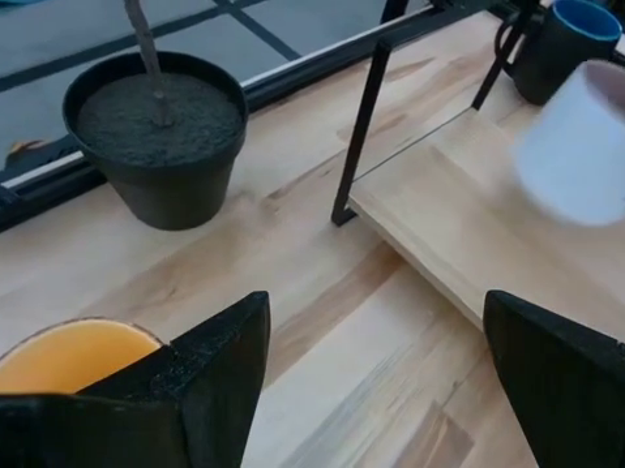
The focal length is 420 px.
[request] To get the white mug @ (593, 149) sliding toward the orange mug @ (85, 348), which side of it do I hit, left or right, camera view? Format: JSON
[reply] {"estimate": "right"}
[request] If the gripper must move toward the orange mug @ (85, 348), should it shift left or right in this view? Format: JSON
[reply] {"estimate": "left"}
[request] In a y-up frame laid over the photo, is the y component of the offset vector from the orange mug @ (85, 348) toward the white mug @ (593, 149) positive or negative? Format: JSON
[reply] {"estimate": "positive"}
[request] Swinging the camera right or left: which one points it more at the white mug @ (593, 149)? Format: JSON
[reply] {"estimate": "right"}
